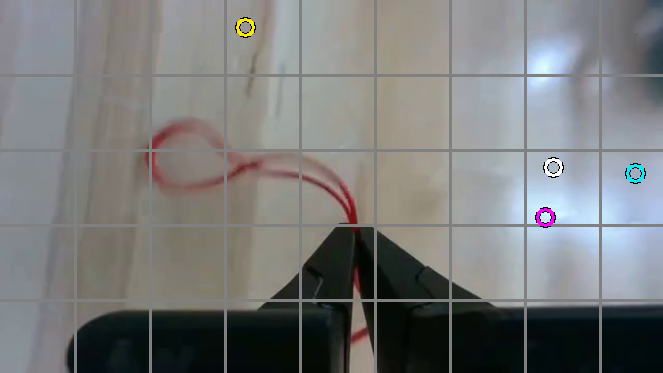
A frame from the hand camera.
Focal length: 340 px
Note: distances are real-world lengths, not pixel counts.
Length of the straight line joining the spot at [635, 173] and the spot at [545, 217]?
76 mm
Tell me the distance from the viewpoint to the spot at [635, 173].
201 mm
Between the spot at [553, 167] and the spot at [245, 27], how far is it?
172 mm
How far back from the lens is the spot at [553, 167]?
183 mm
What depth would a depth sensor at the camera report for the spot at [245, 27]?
139 mm
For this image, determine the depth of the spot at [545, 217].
179 mm
